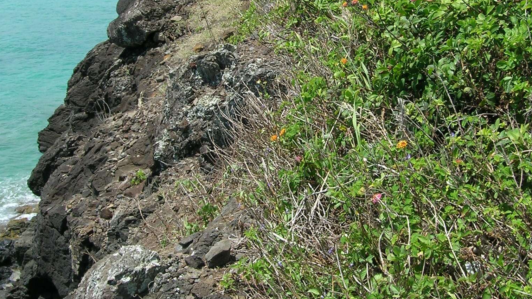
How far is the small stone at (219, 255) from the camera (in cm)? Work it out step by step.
Edge pixels: (204, 258), (233, 258)
Actual size ≈ 20.8 cm
Size in pixels = 233 - 204 = 29 px
Focal length ≈ 610 px
Depth = focal length · actual size / size in pixels = 610 · 20.8 / 29 = 437.5 cm
